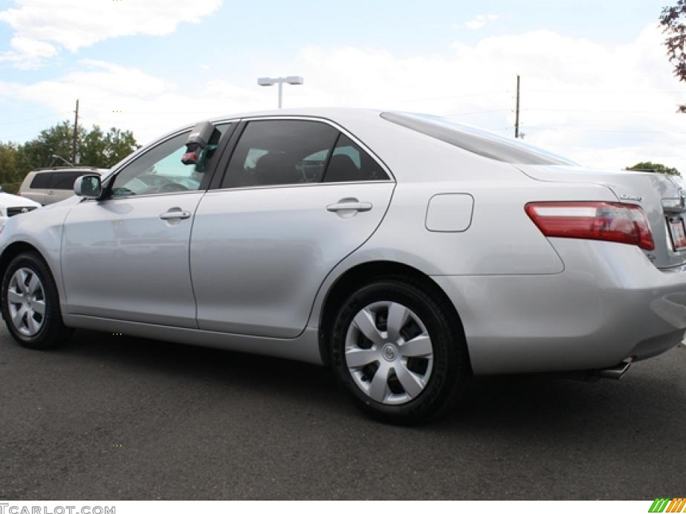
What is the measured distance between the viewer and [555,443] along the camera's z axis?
3.63 meters

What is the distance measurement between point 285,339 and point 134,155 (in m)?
1.84

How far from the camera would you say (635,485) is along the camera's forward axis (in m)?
3.10

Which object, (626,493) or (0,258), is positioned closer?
(626,493)

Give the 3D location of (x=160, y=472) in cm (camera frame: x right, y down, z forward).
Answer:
(-76, 90, 323)

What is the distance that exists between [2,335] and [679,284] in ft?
16.6

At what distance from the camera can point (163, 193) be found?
4.84m

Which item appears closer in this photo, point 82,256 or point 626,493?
point 626,493

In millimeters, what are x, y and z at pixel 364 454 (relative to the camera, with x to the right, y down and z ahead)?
(96, 882, 3439)

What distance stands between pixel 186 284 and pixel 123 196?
0.96 metres

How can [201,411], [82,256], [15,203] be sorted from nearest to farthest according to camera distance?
[201,411]
[82,256]
[15,203]

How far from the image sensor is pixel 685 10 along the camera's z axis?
14.4 metres

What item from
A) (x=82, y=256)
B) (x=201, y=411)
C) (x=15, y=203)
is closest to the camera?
(x=201, y=411)

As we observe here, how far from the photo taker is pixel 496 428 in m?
3.81

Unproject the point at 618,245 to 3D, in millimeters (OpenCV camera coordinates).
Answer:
(1198, -50, 3340)

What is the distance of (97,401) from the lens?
4299 mm

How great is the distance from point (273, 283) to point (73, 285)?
1803 millimetres

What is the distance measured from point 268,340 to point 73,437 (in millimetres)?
1103

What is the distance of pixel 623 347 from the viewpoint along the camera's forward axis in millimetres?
3350

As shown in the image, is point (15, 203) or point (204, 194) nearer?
point (204, 194)

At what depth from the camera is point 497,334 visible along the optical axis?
346 centimetres

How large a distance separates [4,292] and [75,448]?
8.65 feet

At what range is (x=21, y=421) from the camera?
3929 millimetres
